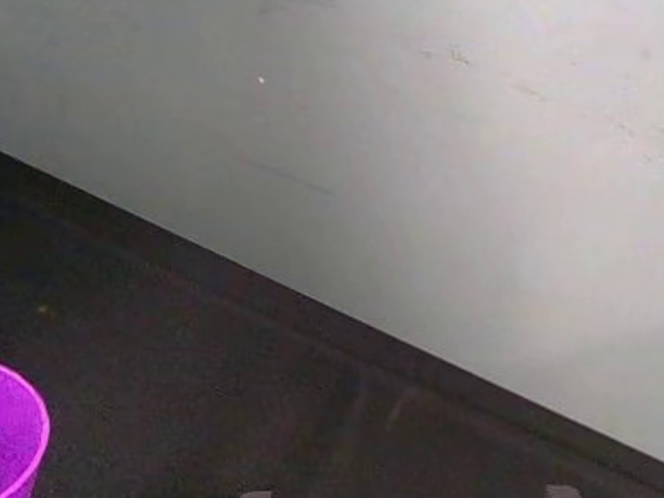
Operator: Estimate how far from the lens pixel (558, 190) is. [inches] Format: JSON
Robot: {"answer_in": 25.7}
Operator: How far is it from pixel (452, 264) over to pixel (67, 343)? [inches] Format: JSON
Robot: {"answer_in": 18.1}
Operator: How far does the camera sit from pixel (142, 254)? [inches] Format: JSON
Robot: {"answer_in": 16.7}
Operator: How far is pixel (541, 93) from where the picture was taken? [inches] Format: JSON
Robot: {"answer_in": 24.8}
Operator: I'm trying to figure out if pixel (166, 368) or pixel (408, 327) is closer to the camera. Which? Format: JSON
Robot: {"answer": "pixel (166, 368)"}
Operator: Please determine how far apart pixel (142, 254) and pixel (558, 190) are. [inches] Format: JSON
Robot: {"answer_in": 16.3}
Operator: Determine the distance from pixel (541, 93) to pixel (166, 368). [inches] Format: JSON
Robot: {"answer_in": 17.7}
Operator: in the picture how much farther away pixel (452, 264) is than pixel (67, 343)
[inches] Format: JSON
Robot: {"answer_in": 14.7}
